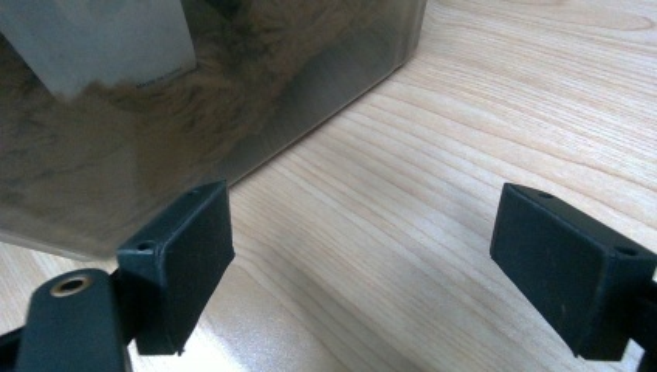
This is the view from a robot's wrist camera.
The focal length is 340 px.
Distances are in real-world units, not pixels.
Point (316, 182) lies at a distance from point (143, 24) of about 8.7 cm.
Point (236, 155) has a depth from the camera of 13.5 cm.
From where the picture was taken, point (405, 267) is about 12.3 cm away.
